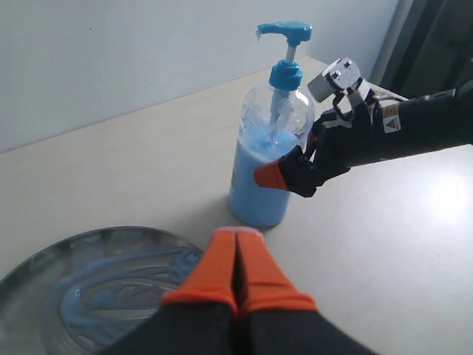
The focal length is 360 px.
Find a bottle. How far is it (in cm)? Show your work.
Location: (278, 115)
Endpoints: (242, 118), (309, 129)
Span in pixels = √((309 − 242)² + (129 − 118)²) = 68 px
Real span ≈ 7.5 cm
Depth = focal length × real span ÷ span in pixels = 360 × 7.5 ÷ 68 = 39.7 cm
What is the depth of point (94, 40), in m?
0.582
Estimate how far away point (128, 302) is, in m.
0.396
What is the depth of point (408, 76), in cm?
198.8
